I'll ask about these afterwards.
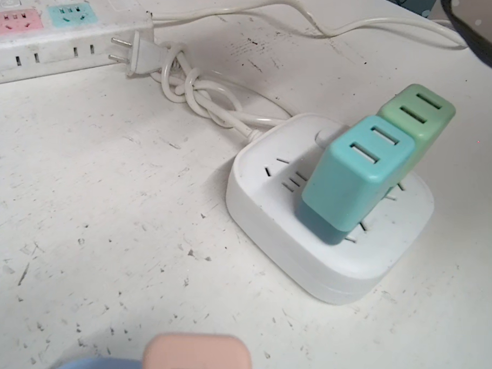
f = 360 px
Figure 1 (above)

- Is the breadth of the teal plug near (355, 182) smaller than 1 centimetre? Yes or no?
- no
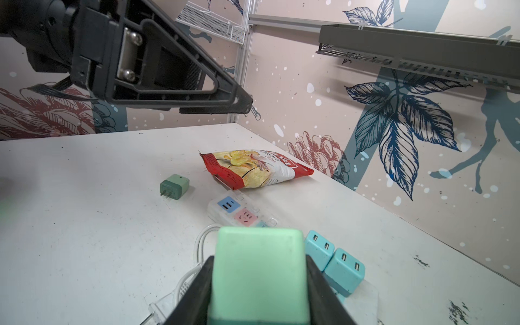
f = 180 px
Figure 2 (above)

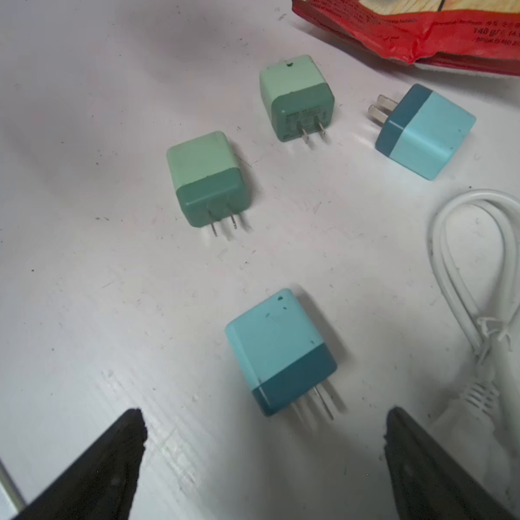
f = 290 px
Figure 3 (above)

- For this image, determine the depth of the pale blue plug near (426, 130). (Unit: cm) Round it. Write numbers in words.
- eighteen centimetres
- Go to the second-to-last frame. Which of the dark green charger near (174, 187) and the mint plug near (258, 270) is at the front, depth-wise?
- the mint plug
